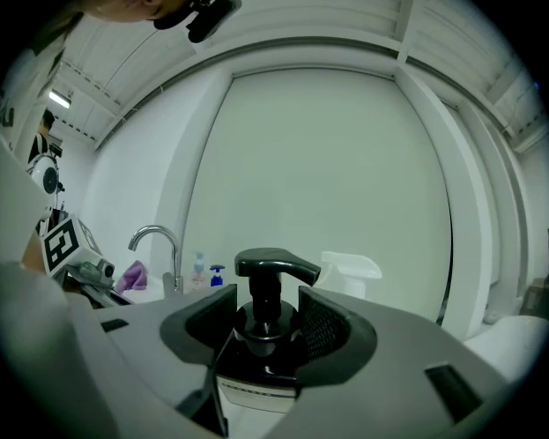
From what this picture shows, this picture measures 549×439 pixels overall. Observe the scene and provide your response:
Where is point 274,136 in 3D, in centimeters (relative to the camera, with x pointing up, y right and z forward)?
(45.9, 0.2, 66.7)

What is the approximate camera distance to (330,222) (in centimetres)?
54.1

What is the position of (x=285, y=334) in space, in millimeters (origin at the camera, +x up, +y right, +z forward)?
(-83, 8, 78)

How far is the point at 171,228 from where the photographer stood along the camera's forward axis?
1.871 feet

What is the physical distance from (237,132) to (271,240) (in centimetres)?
67.6

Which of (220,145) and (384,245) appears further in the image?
(220,145)

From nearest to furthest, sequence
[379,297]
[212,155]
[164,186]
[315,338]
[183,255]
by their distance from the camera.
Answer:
[315,338] → [379,297] → [164,186] → [183,255] → [212,155]

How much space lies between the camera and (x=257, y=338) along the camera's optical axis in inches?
2.90

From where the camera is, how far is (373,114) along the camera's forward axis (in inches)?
24.03

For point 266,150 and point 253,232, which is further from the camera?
point 266,150

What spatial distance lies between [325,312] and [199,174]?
0.853 meters

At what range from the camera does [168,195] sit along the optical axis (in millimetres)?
546

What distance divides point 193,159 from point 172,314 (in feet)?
2.855

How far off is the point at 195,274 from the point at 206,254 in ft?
0.982

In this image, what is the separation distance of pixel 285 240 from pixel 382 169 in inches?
23.57

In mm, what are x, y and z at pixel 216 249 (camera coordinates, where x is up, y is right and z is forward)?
(-140, -276, 593)

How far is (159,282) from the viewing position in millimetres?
404

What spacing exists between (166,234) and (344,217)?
652 mm

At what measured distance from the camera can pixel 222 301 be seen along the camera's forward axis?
82mm

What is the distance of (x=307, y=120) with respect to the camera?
2.162 feet

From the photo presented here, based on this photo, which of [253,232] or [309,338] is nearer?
[309,338]

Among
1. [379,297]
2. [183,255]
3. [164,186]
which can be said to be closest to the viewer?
[379,297]

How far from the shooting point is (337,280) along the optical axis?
0.171 meters
